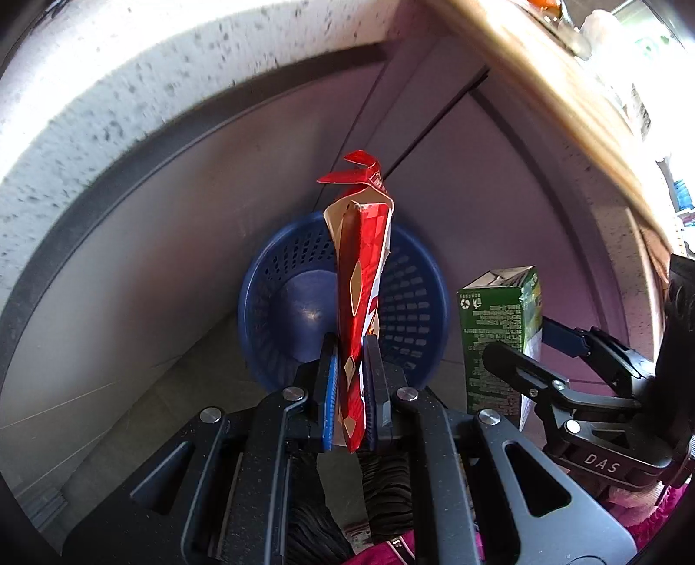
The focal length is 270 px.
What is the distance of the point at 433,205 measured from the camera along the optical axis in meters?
0.252

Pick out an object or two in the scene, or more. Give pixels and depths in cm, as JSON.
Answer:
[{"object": "carton", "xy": [500, 322], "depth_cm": 10.9}, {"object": "blue perforated waste basket", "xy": [408, 304], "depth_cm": 33.5}]

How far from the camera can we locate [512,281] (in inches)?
4.24

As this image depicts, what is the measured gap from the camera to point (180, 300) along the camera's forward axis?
233 mm

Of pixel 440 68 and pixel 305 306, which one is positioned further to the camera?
pixel 305 306

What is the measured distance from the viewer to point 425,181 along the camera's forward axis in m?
0.240

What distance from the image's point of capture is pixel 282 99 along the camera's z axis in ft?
0.357

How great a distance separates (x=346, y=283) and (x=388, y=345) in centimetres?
30.1

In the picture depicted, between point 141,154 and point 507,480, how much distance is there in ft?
0.500

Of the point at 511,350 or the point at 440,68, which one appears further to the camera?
the point at 440,68

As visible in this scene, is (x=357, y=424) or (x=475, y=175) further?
(x=475, y=175)

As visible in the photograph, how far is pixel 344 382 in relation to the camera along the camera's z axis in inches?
3.84

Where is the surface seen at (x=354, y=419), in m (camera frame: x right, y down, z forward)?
(0.002, 0.057, 0.095)

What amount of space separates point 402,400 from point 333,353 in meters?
0.035

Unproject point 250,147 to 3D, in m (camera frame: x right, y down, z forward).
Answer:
(-0.055, -0.072, 0.130)

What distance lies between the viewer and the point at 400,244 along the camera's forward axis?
292mm

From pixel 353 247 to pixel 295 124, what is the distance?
101mm

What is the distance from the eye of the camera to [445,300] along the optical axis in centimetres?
28.3
